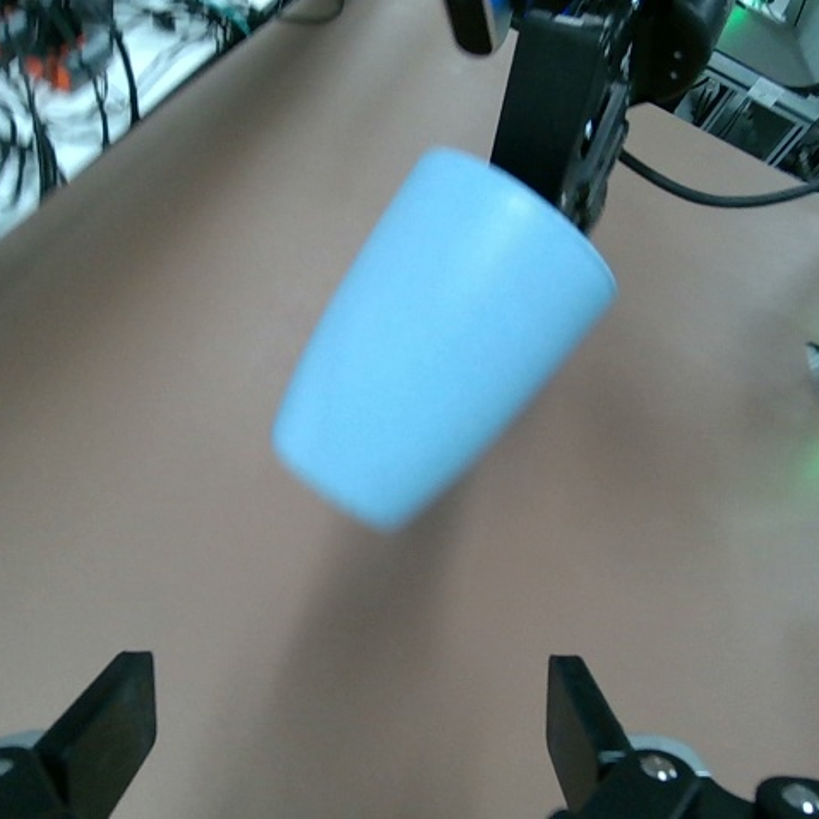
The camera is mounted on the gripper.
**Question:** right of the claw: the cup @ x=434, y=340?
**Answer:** Yes.

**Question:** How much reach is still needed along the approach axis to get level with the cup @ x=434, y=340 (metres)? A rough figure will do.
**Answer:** 0.06 m.

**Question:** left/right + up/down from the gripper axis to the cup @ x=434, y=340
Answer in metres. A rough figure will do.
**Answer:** Right: 0.02 m, up: 0.08 m.

